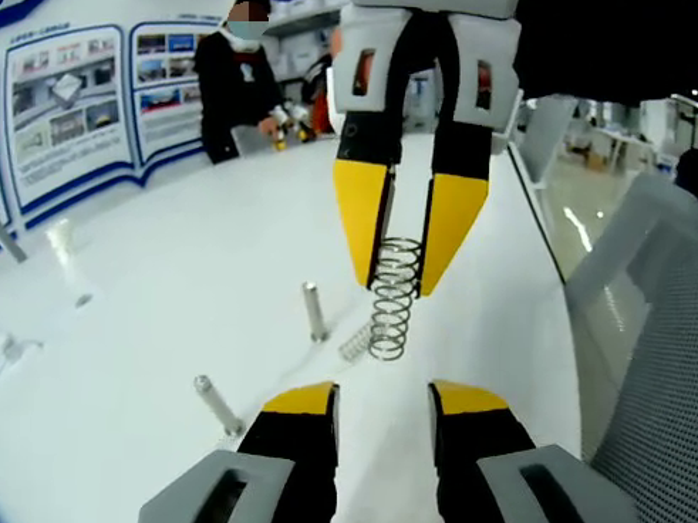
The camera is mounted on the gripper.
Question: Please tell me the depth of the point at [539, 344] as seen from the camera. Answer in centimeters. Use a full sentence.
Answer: The distance from the camera to the point at [539, 344] comes out to 22.1 centimeters.

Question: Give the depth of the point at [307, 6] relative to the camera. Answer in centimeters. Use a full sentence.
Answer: The z-distance from the camera to the point at [307, 6] is 186.7 centimeters.

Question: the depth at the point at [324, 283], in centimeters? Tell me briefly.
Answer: The point at [324, 283] sits 34.1 centimeters from the camera.

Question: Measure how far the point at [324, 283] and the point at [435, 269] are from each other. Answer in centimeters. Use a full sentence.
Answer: The estimated distance from the point at [435, 269] to the point at [324, 283] is 24.6 centimeters.

